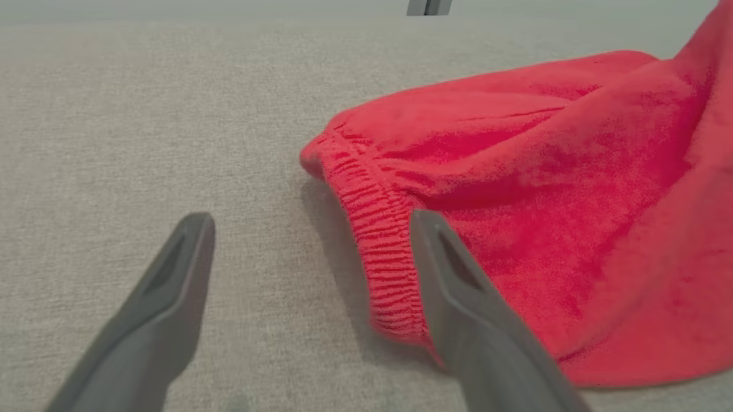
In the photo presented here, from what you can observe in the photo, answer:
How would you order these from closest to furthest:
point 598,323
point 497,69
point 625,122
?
point 598,323 < point 625,122 < point 497,69

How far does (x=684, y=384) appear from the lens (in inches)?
7.24

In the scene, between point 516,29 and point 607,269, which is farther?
point 516,29

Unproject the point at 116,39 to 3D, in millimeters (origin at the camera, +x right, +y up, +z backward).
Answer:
(-170, 114, -316)

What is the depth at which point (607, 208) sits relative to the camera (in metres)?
0.188

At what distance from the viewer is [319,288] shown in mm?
183

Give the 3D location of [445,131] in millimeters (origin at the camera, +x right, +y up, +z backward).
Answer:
(29, 28, -184)

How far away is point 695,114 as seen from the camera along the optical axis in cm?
20.6

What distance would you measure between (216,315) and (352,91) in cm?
16.3

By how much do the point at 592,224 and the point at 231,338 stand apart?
0.441 ft

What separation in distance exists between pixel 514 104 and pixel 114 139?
183 mm

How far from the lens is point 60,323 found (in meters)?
0.157

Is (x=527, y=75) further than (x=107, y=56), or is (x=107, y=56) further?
(x=107, y=56)

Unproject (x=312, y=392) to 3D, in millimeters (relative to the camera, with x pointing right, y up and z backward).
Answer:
(-17, -59, -156)

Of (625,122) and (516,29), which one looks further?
(516,29)

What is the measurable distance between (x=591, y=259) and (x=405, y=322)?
7.4cm

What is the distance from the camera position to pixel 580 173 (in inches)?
7.46

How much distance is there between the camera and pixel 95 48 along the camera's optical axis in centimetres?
30.3

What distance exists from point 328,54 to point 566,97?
163 mm

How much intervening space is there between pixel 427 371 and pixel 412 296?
0.033 m

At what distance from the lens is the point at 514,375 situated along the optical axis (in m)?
0.069

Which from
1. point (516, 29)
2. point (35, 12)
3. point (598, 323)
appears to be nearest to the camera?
point (598, 323)

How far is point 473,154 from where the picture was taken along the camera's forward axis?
0.604ft
